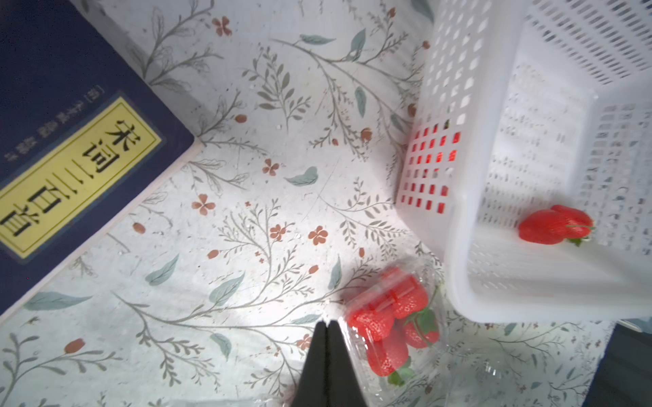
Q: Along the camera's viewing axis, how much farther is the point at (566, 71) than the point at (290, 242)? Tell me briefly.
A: About 8.1 centimetres further away.
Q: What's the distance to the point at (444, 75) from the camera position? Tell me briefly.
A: Close to 17.0 centimetres.
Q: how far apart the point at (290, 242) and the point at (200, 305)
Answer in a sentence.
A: It comes to 8.1 centimetres.
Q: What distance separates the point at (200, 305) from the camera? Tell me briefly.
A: Looks like 17.6 centimetres.
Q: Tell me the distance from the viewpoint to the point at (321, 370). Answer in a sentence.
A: The depth is 6.8 centimetres.
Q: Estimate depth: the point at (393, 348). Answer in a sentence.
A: That's 20.1 centimetres.
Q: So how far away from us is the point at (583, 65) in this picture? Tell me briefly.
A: Approximately 26.5 centimetres.
